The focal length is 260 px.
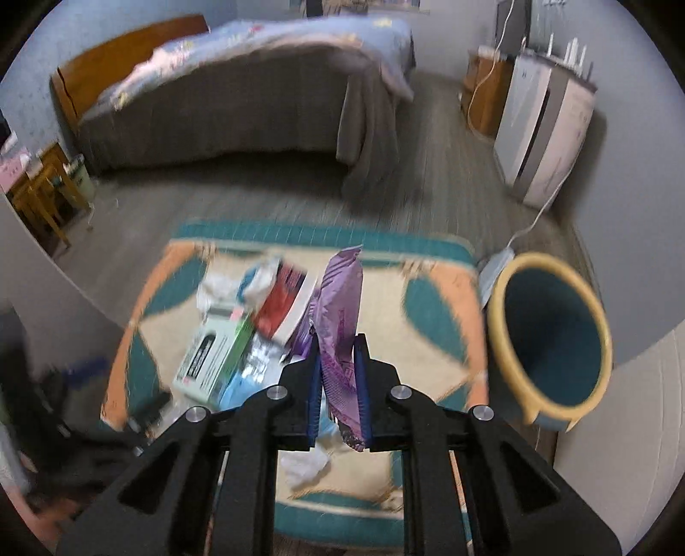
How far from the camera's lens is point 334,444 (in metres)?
0.235

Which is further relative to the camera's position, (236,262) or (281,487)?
(236,262)

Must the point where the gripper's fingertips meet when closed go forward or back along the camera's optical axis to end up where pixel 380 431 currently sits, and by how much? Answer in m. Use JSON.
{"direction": "back", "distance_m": 0.066}

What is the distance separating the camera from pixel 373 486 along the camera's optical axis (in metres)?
0.203

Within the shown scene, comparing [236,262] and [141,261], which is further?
[141,261]

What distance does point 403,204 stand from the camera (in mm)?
800

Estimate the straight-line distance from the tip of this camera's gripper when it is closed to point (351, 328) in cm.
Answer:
3.2

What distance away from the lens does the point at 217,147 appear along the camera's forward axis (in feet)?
2.709

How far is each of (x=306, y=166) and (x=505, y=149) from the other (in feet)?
2.726

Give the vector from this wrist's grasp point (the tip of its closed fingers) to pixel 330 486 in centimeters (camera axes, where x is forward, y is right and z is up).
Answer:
(7.7, -1.0, -17.2)

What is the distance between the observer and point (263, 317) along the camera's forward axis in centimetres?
29.4

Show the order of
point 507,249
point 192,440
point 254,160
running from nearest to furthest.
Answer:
point 192,440, point 507,249, point 254,160

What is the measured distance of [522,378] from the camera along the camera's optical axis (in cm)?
22.8

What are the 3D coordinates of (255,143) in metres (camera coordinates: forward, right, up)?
(0.777, -0.282, 0.463)

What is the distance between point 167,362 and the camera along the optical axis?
285 millimetres

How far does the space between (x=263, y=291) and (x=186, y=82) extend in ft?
3.053

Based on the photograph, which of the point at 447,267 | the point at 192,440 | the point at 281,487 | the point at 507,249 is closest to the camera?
the point at 192,440

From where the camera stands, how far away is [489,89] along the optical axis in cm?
95.6

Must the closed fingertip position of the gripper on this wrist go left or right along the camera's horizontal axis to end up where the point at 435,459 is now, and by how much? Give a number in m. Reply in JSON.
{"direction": "right", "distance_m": 0.021}

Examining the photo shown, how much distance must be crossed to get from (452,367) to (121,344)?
0.465 meters

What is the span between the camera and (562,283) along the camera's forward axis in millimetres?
326

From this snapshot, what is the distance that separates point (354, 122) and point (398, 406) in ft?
2.310

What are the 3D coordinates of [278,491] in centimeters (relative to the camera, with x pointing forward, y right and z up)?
(20.1, -6.2, -21.7)

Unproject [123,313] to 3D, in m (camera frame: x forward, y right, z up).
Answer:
(0.584, -0.637, -0.099)

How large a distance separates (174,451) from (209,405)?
0.705 ft

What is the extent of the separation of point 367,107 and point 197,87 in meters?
0.624
